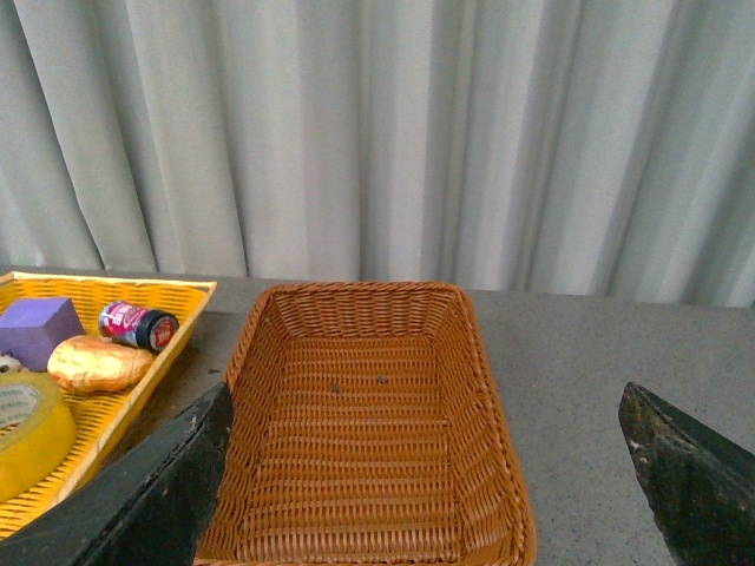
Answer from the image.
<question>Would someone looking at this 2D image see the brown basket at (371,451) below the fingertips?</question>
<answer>yes</answer>
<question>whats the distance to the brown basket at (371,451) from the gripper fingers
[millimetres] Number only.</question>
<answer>339</answer>
